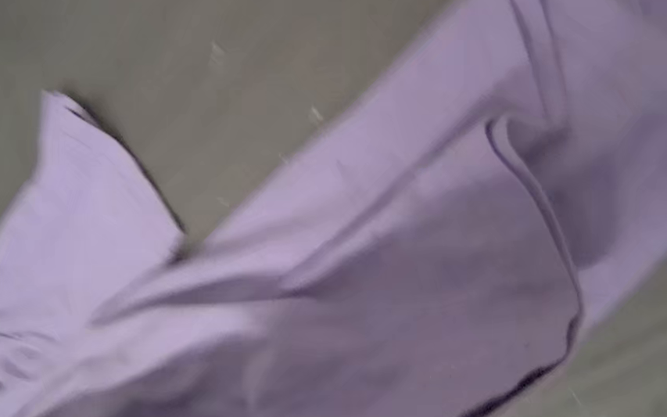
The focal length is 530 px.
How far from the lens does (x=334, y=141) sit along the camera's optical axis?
0.775 ft

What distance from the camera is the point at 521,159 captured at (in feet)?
0.596

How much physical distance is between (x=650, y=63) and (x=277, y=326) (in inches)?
6.86

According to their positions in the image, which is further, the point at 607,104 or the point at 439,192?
the point at 439,192

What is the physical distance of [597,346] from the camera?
6.91 inches

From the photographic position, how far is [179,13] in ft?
0.971

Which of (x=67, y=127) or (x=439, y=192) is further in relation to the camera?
(x=67, y=127)

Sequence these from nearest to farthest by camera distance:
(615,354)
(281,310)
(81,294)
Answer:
(615,354), (281,310), (81,294)

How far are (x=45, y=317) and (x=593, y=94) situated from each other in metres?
0.334

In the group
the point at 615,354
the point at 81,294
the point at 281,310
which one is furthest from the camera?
the point at 81,294

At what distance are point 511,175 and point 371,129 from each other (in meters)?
0.066

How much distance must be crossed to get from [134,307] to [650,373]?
0.252 meters

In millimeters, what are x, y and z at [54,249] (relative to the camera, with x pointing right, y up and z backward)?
(-177, -26, -346)

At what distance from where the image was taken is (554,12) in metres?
0.188

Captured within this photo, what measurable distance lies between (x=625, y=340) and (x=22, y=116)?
15.33 inches

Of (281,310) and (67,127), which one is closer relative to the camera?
(281,310)

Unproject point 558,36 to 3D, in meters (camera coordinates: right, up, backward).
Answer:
(0.081, 0.057, -0.187)

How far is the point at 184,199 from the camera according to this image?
29.0cm

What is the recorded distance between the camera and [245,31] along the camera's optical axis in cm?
27.0

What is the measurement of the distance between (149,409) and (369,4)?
21.9 centimetres

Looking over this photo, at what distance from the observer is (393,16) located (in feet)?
0.736

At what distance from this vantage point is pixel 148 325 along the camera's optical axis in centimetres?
28.3

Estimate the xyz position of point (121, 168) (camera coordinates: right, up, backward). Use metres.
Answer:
(-0.122, 0.020, -0.316)
